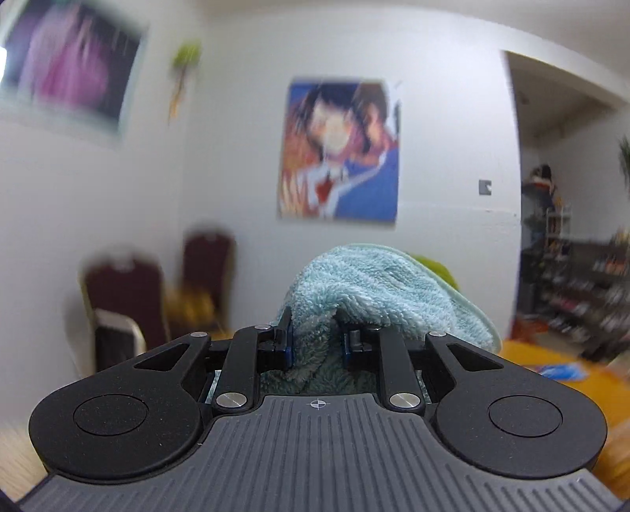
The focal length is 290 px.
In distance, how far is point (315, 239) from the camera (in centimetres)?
175.3

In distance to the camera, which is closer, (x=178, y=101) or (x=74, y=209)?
(x=74, y=209)

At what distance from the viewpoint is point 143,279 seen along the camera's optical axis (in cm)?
111.8

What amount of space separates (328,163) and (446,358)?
68.20 inches

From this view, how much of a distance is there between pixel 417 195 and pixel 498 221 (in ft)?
1.828

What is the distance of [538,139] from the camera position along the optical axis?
3215 mm

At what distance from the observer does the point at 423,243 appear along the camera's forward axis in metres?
1.665

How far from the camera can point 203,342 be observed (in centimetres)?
8.2

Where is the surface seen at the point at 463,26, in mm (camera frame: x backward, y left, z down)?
(-1524, -1057, -1666)

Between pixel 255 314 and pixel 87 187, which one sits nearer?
pixel 87 187

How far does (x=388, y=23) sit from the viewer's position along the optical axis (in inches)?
63.36

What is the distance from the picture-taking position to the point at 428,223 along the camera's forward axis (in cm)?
165.6

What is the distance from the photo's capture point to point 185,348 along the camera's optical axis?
0.079 m

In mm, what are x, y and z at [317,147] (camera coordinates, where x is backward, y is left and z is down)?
(-1723, 27, -619)

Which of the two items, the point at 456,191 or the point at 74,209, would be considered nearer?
the point at 74,209

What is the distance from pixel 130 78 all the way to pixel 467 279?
2.342 metres

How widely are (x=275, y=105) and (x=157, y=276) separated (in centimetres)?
128.8

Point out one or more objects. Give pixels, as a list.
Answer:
- towel (378, 292)
